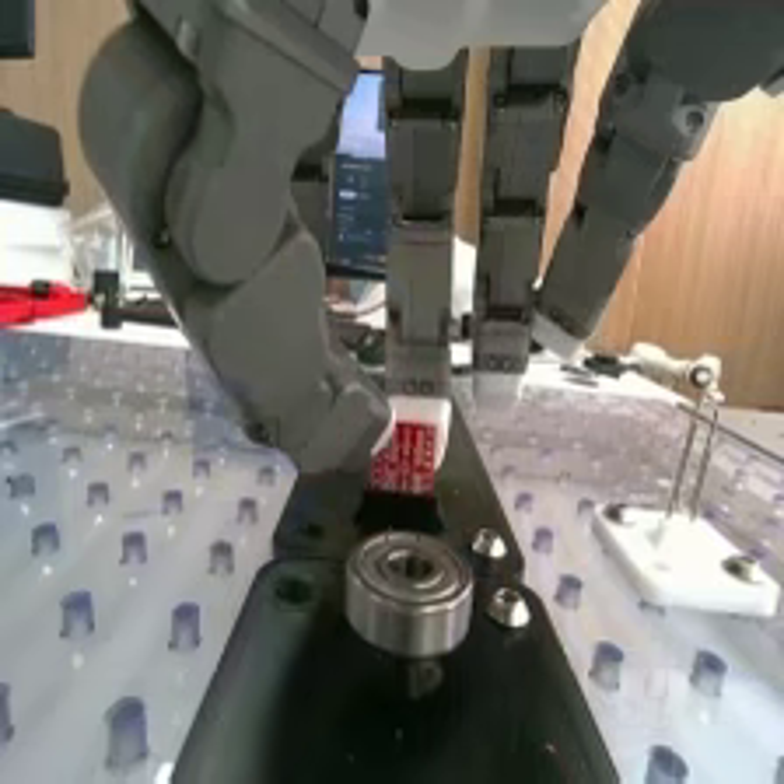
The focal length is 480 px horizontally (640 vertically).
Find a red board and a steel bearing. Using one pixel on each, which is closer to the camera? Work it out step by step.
Red board: at (404, 460), depth ~ 14.9 cm
Steel bearing: at (407, 596), depth ~ 8.4 cm
Compare the depths: 8.4 < 14.9
Closer to the camera: steel bearing
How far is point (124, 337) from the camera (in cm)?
71.7
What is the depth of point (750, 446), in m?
0.294
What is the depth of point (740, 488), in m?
0.223
